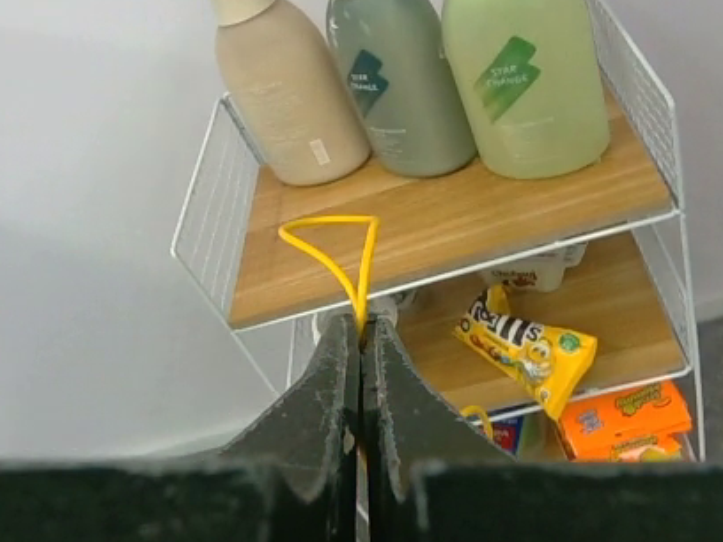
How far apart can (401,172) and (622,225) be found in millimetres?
165

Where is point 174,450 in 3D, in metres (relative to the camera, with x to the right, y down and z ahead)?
(-0.265, 0.255, 0.991)

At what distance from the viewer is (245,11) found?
1.500 ft

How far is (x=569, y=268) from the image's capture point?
600 millimetres

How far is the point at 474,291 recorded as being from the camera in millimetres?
624

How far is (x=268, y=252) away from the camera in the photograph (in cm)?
50.6

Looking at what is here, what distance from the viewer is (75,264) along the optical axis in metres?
0.78

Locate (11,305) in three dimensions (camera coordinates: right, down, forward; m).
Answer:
(-0.413, 0.041, 0.820)

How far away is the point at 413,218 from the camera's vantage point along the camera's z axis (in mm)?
473

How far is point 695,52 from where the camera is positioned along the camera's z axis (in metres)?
0.62

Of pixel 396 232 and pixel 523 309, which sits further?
pixel 523 309

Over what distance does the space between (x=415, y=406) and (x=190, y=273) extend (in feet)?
1.20

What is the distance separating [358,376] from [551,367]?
1.393 feet

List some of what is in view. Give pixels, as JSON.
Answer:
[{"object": "yellow cable", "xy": [339, 245]}]

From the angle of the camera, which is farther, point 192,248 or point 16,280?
point 16,280

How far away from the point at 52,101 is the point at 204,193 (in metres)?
0.26

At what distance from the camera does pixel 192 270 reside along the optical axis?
45.0 cm

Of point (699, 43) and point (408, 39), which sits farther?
point (699, 43)
